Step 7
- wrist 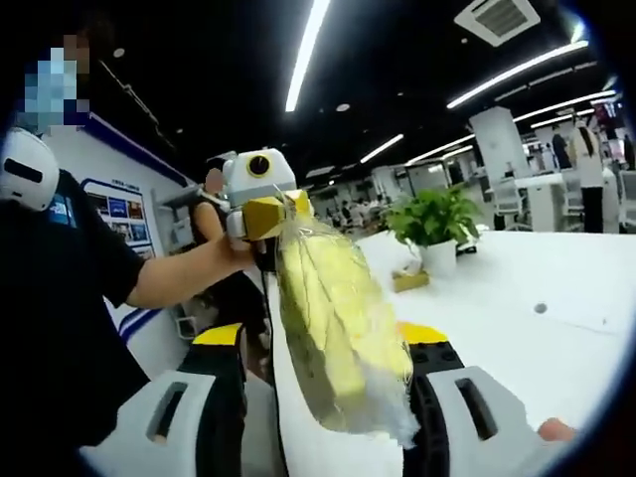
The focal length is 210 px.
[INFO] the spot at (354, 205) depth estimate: 17.4 feet
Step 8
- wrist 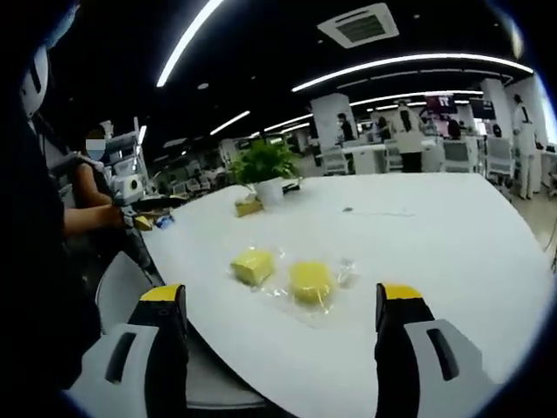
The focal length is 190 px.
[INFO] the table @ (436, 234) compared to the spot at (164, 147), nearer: the table @ (436, 234)
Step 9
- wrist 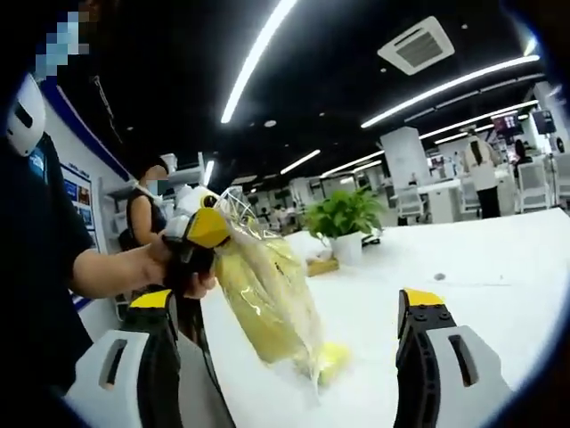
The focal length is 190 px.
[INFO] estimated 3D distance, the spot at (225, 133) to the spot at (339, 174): 11.1 feet
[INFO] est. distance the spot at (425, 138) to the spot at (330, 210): 19.8 feet
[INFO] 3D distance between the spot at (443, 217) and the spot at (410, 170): 8.7 feet
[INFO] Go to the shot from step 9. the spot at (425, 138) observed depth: 14.5 feet
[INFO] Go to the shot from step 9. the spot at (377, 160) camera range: 16.4 feet
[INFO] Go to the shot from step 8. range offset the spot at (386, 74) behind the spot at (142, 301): 10.7 feet
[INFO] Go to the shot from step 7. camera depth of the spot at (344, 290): 0.2 feet
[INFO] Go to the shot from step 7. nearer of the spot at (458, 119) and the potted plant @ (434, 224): the potted plant @ (434, 224)
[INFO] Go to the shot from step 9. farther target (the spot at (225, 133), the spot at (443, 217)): the spot at (225, 133)
